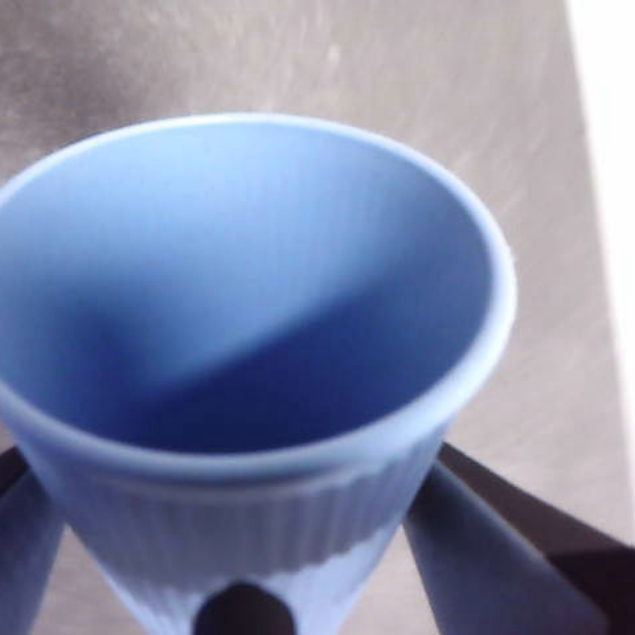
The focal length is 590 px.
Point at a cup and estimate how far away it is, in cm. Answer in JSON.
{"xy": [225, 331], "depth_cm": 13.2}
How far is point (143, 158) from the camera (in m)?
0.105
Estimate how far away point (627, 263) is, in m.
0.611
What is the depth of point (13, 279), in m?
0.090
